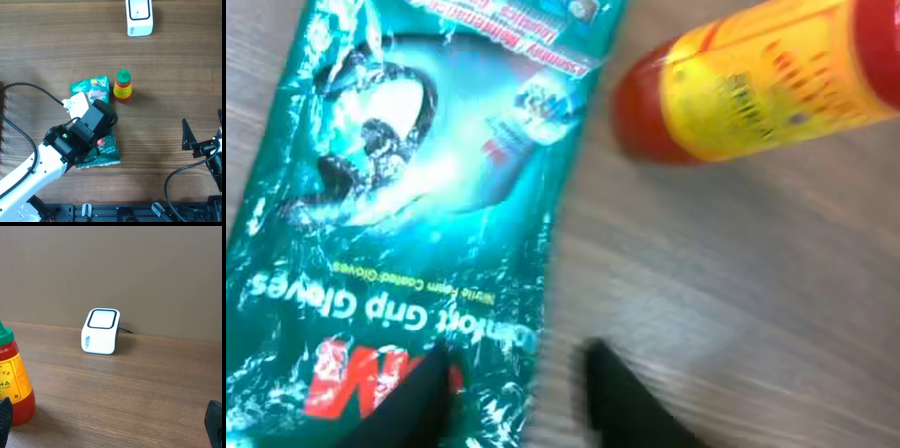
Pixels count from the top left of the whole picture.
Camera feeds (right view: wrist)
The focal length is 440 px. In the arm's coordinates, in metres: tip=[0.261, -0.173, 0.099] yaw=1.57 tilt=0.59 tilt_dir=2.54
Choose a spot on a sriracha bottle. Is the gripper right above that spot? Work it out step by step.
Sriracha bottle: pixel (766, 60)
Where the gripper would land: (441, 291)
Gap right in the image ≈ 0.093 m
Gap up in the image ≈ 0.085 m
Image right, in the arm's axes = (cos(yaw), sin(yaw)) = (cos(1.57), sin(1.57)) = (0.001, 1.000)
Image up, in the arm's axes = (-sin(yaw), cos(yaw)) = (-1.000, 0.001)
Move = gap right × image right + gap up × image up = 0.093 × (0.001, 1.000) + 0.085 × (-1.000, 0.001) = (-0.085, 0.093) m
Goal = tip + move = (0.261, -0.173) + (-0.085, 0.093) = (0.176, -0.080) m
Length of the move = √((-0.085)² + 0.093²) = 0.126 m
Lined up (within 0.02 m)? 0.126 ≥ 0.02, so no
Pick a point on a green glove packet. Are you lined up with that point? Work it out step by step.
Green glove packet: pixel (403, 195)
Where the gripper would land: (441, 291)
Gap right in the image ≈ -0.016 m
Gap up in the image ≈ 0.040 m
Image right, in the arm's axes = (cos(yaw), sin(yaw)) = (cos(1.57), sin(1.57)) = (0.001, 1.000)
Image up, in the arm's axes = (-sin(yaw), cos(yaw)) = (-1.000, 0.001)
Move = gap right × image right + gap up × image up = -0.016 × (0.001, 1.000) + 0.040 × (-1.000, 0.001) = (-0.040, -0.016) m
Goal = tip + move = (0.261, -0.173) + (-0.040, -0.016) = (0.221, -0.189) m
Length of the move = √((-0.040)² + (-0.016)²) = 0.043 m
Lined up (within 0.02 m)? 0.043 ≥ 0.02, so no
